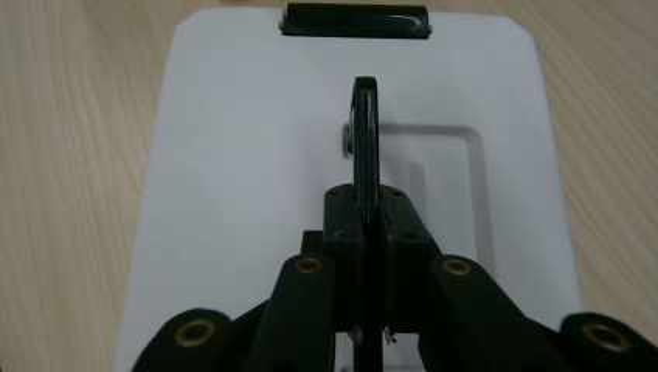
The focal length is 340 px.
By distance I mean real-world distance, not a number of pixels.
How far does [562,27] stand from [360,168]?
0.587 ft

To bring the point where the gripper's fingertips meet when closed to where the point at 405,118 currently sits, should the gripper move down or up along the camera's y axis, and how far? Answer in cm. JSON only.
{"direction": "up", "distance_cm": 3.8}

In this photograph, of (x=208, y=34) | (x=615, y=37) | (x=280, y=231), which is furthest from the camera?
(x=615, y=37)

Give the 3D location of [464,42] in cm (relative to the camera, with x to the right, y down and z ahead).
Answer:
(6.3, -6.6, 15.4)

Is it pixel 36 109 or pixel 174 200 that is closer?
pixel 174 200

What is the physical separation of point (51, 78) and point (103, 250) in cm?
9.8

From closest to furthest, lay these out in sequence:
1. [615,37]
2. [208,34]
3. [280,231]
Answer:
[280,231] < [208,34] < [615,37]

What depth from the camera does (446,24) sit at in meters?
0.16

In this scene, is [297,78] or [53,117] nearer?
[297,78]

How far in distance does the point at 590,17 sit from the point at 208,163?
228 mm

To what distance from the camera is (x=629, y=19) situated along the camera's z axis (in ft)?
0.64

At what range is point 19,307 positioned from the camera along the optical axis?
0.15 meters

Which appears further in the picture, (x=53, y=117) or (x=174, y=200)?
(x=53, y=117)

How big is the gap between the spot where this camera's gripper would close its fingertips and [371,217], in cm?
1.7

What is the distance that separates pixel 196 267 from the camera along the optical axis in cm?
12.8

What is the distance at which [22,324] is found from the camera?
0.479ft

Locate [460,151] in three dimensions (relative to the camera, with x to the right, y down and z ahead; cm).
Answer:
(5.7, -1.6, 14.6)

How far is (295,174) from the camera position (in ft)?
0.45

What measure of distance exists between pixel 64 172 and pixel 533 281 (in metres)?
0.21

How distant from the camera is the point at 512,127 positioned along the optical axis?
0.14 meters

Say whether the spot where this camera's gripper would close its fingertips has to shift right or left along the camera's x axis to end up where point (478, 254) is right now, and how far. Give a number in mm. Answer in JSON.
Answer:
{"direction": "right", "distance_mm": 52}

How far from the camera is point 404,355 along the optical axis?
3.98 inches

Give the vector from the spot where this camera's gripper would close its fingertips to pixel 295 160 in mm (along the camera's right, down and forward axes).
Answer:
(-22, -19, 26)

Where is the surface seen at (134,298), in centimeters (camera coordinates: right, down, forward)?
(-7.2, 4.2, 12.5)

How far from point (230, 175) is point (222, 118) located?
2.6cm

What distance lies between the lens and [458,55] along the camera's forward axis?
152mm

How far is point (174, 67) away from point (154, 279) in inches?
3.59
